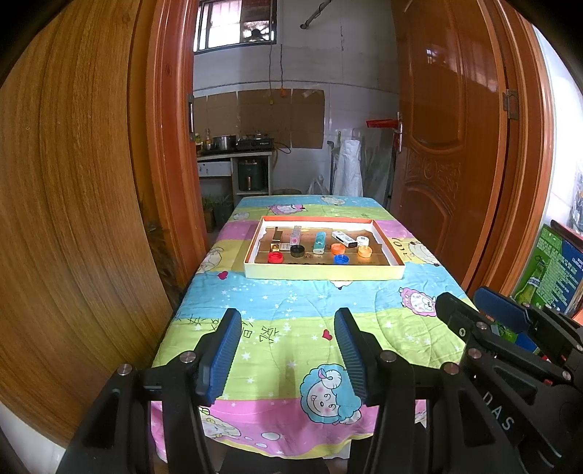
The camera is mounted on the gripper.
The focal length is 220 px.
Query: How far back from the lens is the red cap at (x=274, y=257)?
Result: 45 cm.
Query: What's the z-distance of the blue cap at (x=340, y=259) from the camera?
Result: 44 cm.
Query: How far from the camera would you say the white box at (x=343, y=237) is?
Result: 51 cm.
Query: camera to the spot at (x=166, y=108) distance pls
Result: 27 cm.
Query: depth from camera for the spot at (x=219, y=209)
Result: 203 cm.
